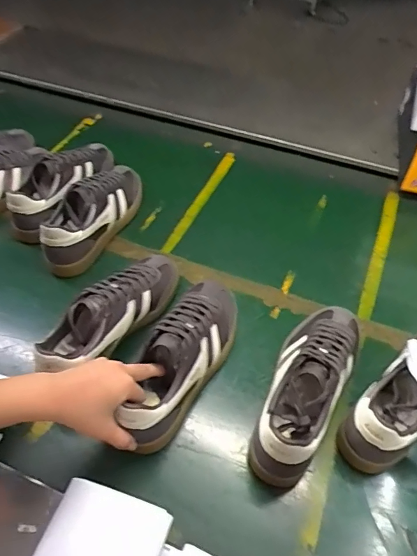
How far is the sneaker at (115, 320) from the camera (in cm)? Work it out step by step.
Edge pixels: (35, 371), (172, 262)
Real size across the view: about 24.9 cm
Apparent size = sqrt((172 - 35)^2 + (371 - 262)^2) = 175 px
Focal length: about 440 px
Distance = focal length * real size / apparent size = 440 * 24.9 / 175 = 62.6 cm
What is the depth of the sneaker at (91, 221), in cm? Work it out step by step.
Edge pixels: (132, 169), (47, 264)
Real size across the view: about 22.5 cm
Apparent size = sqrt((132 - 47)^2 + (264 - 169)^2) = 127 px
Distance = focal length * real size / apparent size = 440 * 22.5 / 127 = 78.0 cm
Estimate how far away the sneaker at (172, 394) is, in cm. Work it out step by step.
Edge pixels: (227, 288), (131, 435)
Real size across the view: about 23.1 cm
Apparent size = sqrt((227 - 131)^2 + (435 - 288)^2) = 176 px
Distance = focal length * real size / apparent size = 440 * 23.1 / 176 = 57.8 cm
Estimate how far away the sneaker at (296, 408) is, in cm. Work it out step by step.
Edge pixels: (335, 306), (273, 487)
Real size across the view: about 24.5 cm
Apparent size = sqrt((335 - 273)^2 + (487 - 306)^2) = 191 px
Distance = focal length * real size / apparent size = 440 * 24.5 / 191 = 56.4 cm
